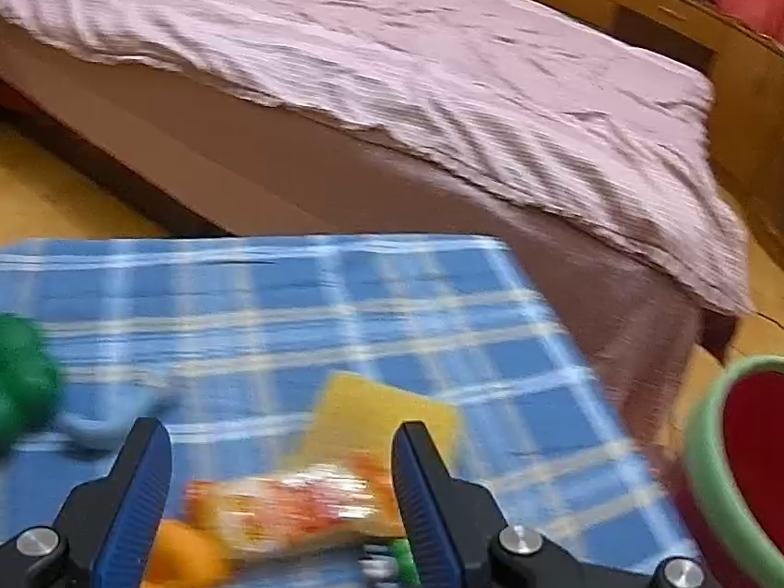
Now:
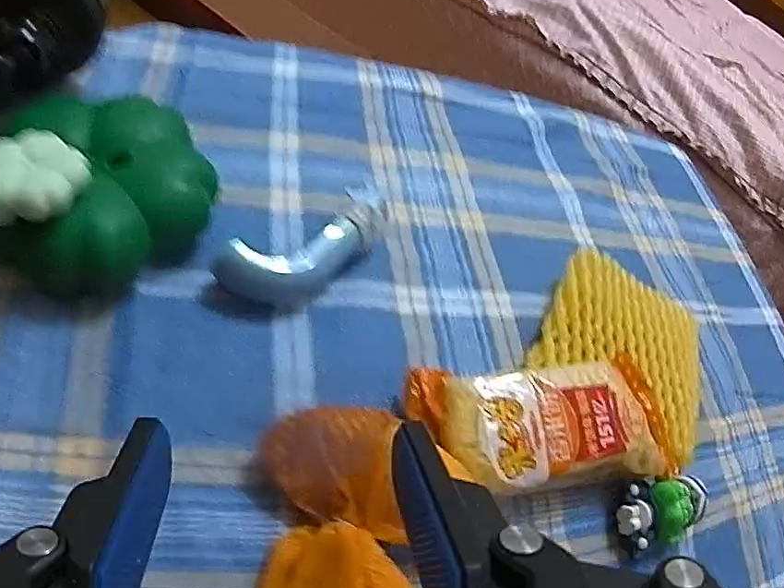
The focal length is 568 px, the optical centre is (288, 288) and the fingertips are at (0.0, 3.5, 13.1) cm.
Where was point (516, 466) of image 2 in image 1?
[259, 539]
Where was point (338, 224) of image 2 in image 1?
[144, 389]
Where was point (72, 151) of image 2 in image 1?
out of view
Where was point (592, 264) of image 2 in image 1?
[346, 384]
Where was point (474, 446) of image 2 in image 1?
[216, 528]
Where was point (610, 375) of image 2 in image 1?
[337, 470]
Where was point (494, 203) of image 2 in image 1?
[280, 344]
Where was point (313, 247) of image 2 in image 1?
[125, 408]
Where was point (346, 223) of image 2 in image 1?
[148, 388]
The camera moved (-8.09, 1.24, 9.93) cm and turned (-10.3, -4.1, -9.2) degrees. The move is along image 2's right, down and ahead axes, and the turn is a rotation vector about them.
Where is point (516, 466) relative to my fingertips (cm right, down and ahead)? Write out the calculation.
In image 1: (259, 539)
Lens distortion: too large to triangulate
Depth by eye: about 15.5 cm
Right of the camera: about 6.8 cm
Down from the camera: about 5.4 cm
From the fingertips = (right, down, depth) - fingertips = (6.8, 5.4, 15.5) - (0.0, 3.5, 13.1) = (6.8, 1.9, 2.4) cm
Between the fingers? no
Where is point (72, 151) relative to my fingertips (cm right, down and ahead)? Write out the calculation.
In image 1: out of view, so can't triangulate
Depth by eye: about 17.5 cm
Right of the camera: about -7.2 cm
Down from the camera: about -4.5 cm
From the fingertips = (right, down, depth) - fingertips = (-7.2, -4.5, 17.5) - (0.0, 3.5, 13.1) = (-7.2, -8.0, 4.4) cm
Between the fingers? no
